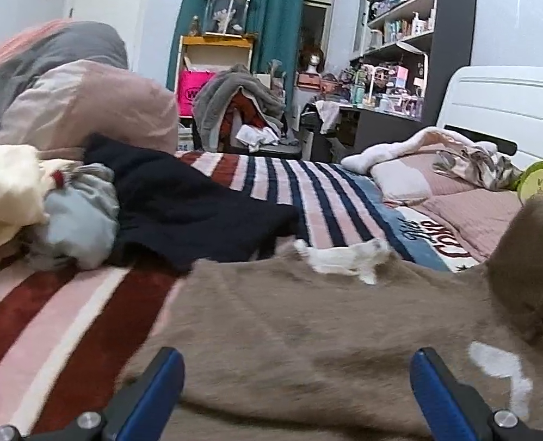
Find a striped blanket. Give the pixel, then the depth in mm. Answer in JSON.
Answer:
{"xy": [44, 308], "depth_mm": 327}

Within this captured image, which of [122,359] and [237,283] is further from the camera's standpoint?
[237,283]

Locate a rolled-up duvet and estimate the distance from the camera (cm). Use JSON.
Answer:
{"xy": [50, 95], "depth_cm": 50.9}

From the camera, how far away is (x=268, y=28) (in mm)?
2620

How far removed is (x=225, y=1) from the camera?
7.912ft

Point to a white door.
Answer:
[109,2]

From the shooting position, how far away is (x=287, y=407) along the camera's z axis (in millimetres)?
216

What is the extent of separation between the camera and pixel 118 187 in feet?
1.721

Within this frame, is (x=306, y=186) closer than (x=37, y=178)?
No

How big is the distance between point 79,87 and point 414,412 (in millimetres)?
721

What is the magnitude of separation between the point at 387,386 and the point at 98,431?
0.247 metres

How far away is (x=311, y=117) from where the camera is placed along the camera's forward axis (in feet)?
8.532

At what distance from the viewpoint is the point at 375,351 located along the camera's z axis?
0.851 ft

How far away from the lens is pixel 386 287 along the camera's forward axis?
455mm

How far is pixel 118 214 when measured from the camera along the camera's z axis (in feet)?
1.651

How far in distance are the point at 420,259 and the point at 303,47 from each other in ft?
9.271

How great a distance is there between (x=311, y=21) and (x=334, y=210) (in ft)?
8.952

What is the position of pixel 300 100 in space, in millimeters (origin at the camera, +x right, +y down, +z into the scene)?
(253, -1122, 2956)

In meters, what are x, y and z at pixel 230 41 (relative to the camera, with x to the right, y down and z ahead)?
(-0.368, -1.530, 2.538)

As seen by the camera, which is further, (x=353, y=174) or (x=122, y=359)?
(x=353, y=174)
